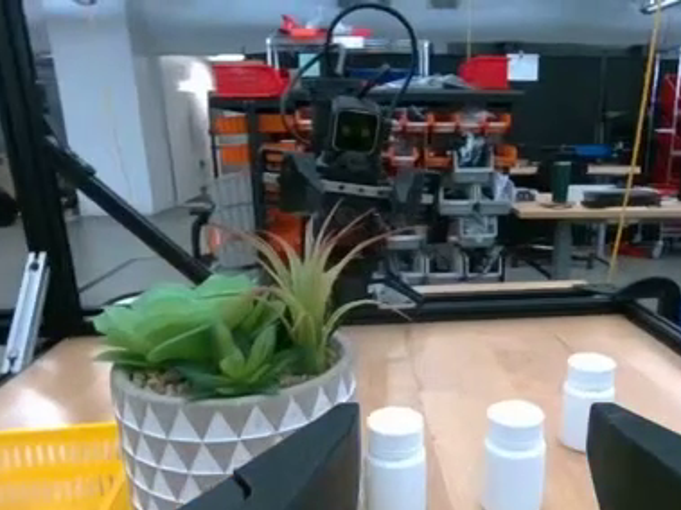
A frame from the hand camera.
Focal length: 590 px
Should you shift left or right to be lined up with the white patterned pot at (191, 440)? Left
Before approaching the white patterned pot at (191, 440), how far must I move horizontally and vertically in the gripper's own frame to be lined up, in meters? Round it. Left 0.12 meters; down 0.10 meters
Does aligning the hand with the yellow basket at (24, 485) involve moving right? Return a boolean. False
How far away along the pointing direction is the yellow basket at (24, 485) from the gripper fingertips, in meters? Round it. 0.22 meters
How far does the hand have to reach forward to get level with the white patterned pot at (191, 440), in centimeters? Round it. 15 centimeters
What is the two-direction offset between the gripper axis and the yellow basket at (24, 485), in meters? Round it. Left 0.26 meters; down 0.17 meters
